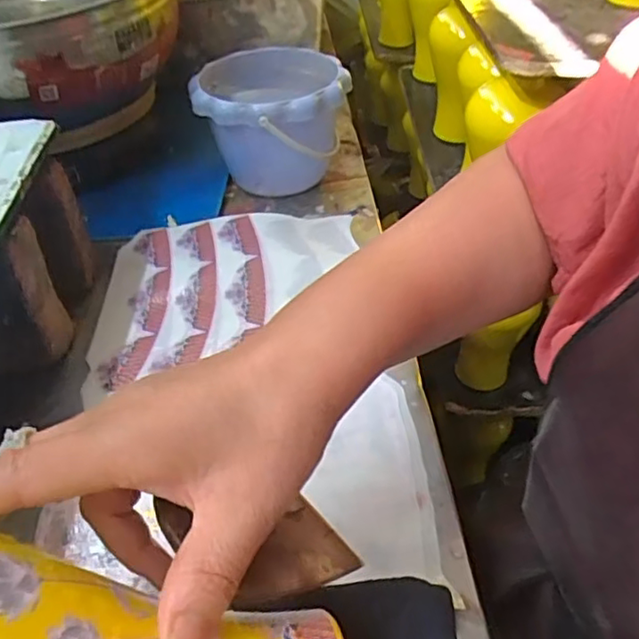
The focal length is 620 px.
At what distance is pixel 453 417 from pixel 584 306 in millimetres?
581

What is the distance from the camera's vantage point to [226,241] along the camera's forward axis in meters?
0.59

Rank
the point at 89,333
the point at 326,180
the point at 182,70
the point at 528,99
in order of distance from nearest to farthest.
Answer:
the point at 89,333 < the point at 528,99 < the point at 326,180 < the point at 182,70

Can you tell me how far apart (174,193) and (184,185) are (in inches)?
0.65

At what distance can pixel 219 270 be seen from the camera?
0.57 meters

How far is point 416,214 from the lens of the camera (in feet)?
1.16

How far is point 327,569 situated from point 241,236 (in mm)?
398

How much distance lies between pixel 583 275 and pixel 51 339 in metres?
0.38

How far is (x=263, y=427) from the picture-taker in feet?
0.76

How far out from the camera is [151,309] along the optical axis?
53.9cm

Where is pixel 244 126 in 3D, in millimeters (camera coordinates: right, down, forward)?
(-71, -183, 587)

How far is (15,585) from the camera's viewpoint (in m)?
0.20

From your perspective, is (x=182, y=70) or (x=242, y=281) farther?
(x=182, y=70)

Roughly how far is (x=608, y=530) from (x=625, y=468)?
2.5cm

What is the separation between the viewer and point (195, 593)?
0.21 metres

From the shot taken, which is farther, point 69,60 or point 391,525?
point 69,60

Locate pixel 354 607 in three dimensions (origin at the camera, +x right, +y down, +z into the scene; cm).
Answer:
(1.5, 12.8, 28.1)

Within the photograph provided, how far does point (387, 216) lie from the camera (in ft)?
4.24

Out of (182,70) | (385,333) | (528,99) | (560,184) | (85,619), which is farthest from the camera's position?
(182,70)

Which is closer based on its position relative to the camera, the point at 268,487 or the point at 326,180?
the point at 268,487

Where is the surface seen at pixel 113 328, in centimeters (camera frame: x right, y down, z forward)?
(-17.6, 0.7, 53.5)

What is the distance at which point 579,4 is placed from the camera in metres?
0.63

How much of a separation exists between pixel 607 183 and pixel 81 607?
27.3 centimetres
